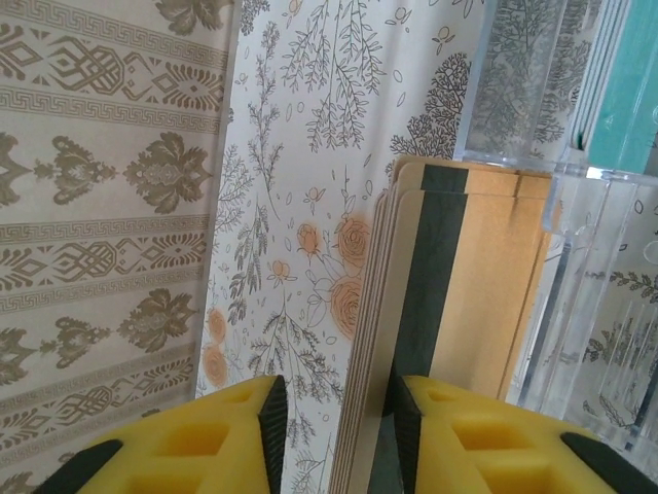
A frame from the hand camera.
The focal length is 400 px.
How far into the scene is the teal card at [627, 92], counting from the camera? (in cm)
Roughly 7.6 centimeters.
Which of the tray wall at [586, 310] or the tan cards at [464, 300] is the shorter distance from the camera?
The tan cards, by the look of it.
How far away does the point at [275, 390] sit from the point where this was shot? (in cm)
Somewhere near 8.6 centimeters.
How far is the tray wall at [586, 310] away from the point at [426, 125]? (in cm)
~11.1 centimeters
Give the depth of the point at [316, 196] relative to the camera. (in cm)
About 25.7 centimeters from the camera.
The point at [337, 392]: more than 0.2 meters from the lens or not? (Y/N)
Y
